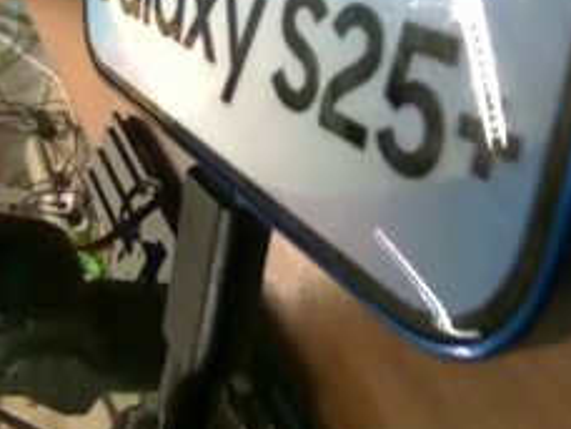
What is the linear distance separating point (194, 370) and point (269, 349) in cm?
37.8

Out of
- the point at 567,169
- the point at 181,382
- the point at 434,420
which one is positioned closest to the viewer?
the point at 567,169

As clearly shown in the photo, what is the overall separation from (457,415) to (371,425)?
50 mm

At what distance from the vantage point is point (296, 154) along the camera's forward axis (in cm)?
6.1

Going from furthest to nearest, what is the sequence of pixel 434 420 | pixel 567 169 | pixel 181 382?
pixel 434 420 > pixel 181 382 > pixel 567 169

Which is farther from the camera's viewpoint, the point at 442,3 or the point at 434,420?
the point at 434,420

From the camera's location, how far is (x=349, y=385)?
41.9cm

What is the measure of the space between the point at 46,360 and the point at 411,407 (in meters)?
0.17

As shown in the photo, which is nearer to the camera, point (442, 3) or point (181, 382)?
point (442, 3)

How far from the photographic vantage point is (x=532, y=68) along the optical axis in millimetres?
43

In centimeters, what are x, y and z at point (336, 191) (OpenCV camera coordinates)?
(0.3, -0.2, 5.7)

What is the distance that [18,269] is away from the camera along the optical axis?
380mm

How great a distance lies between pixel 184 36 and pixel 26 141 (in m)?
3.00

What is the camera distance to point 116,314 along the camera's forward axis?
427mm

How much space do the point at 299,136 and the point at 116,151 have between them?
54.6 centimetres

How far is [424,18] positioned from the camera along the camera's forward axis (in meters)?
0.05

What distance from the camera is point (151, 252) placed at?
1.662 feet

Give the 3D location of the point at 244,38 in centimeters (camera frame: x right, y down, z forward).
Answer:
(-0.3, -1.4, 6.5)

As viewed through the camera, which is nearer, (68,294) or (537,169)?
(537,169)

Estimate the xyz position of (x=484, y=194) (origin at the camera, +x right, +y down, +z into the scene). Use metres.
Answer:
(0.011, -0.001, 0.046)

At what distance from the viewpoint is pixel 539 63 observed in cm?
4.3

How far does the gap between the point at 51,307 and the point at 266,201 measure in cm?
33.6

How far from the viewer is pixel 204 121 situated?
71mm
